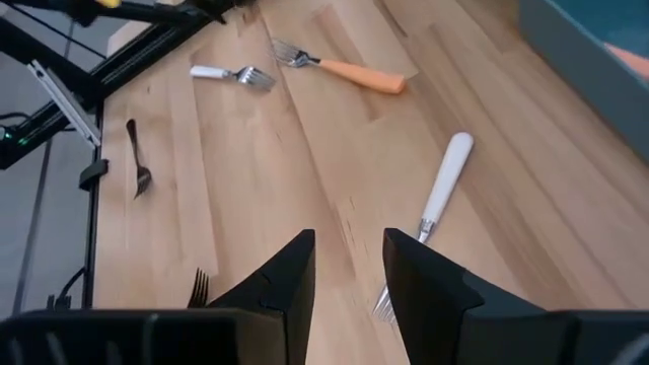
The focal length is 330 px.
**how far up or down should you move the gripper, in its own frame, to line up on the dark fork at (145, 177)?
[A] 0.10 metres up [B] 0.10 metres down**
B

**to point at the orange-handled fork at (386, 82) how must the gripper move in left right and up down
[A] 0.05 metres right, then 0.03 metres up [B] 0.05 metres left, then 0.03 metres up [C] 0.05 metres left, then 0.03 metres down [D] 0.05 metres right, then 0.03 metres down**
A

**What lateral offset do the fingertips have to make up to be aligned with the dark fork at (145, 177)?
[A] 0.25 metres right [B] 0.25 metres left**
B

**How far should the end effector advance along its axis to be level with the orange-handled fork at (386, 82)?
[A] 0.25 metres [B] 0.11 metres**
A

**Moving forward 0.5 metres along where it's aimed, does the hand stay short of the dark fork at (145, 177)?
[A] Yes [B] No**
B

